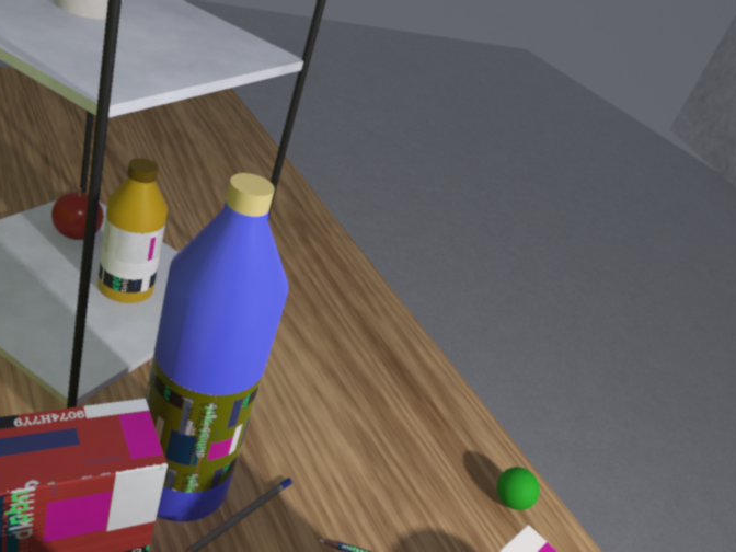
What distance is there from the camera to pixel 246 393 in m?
0.551

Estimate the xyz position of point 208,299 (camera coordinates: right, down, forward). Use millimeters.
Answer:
(-109, 16, 487)

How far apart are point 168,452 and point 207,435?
0.131ft

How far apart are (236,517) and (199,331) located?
21.4 centimetres

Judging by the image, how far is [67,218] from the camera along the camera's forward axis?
2.741ft

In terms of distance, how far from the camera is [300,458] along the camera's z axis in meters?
0.713

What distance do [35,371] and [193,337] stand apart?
0.273 m

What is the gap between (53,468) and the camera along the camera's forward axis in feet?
1.459

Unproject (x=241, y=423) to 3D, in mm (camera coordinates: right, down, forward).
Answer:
(-102, 118, 574)

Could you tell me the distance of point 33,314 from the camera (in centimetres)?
74.5

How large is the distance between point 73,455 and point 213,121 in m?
0.925

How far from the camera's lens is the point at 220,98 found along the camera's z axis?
1.383 m

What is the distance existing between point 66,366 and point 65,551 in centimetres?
25.9

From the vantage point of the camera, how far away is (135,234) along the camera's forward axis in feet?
2.477

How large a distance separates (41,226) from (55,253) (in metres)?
0.059

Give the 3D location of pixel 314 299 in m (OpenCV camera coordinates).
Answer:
(-0.071, 0.031, 0.938)

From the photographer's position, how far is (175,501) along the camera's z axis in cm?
59.7

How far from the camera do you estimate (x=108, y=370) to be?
0.715m
